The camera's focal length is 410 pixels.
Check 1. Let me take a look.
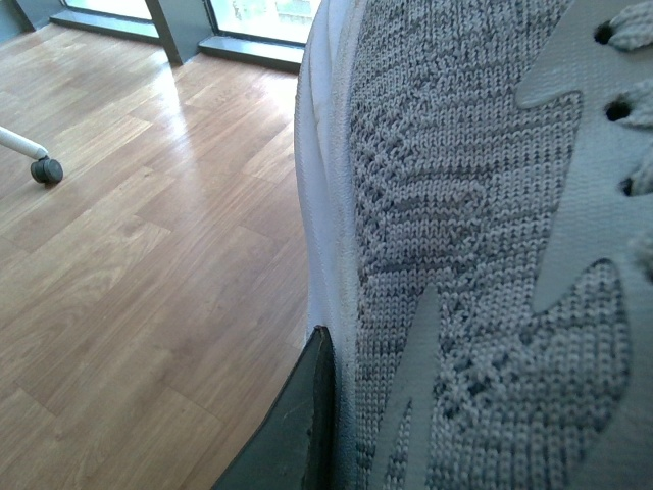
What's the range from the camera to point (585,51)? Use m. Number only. 0.069
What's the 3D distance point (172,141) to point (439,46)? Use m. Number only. 1.061
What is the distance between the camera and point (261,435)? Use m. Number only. 0.065
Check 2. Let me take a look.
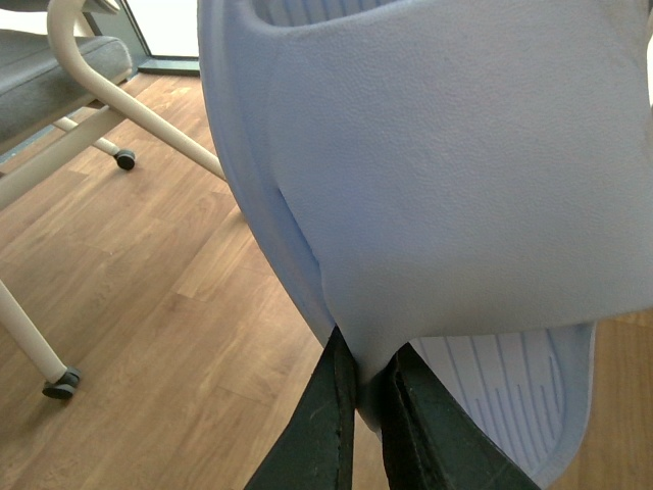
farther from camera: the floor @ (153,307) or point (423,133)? floor @ (153,307)
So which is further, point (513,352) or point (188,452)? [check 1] point (188,452)
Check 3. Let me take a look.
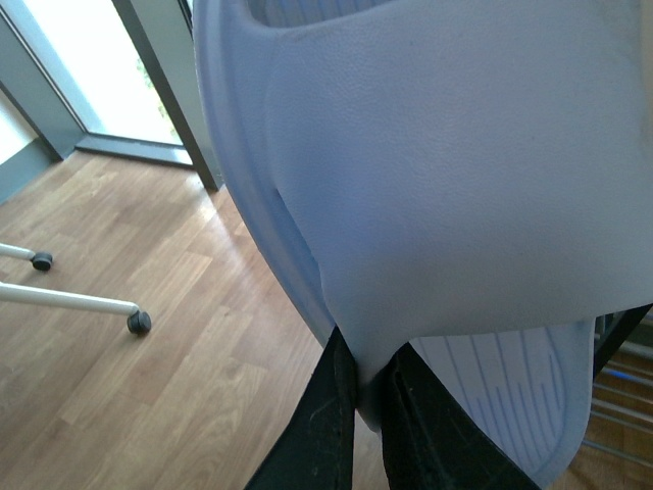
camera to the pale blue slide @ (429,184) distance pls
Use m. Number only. 0.071
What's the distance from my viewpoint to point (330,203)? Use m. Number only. 0.080
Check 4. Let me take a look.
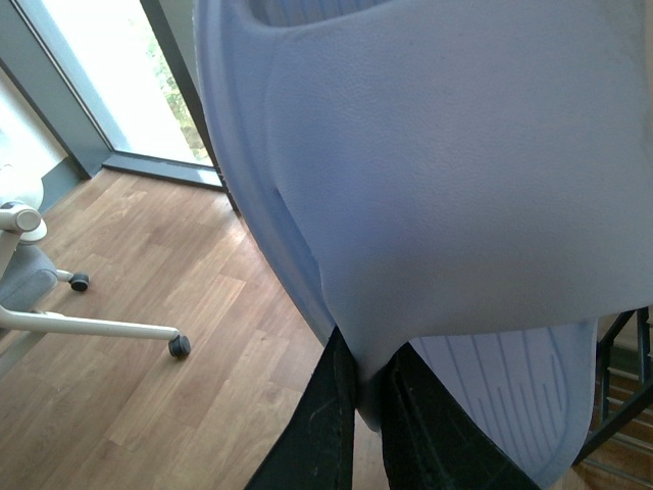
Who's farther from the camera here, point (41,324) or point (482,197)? point (41,324)
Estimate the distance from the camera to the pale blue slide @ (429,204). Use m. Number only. 0.073
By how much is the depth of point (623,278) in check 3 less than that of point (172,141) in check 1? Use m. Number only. 0.958
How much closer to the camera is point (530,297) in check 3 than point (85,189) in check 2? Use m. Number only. 1.088
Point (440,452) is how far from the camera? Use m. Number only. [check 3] 0.062
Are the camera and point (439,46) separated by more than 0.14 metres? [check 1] No
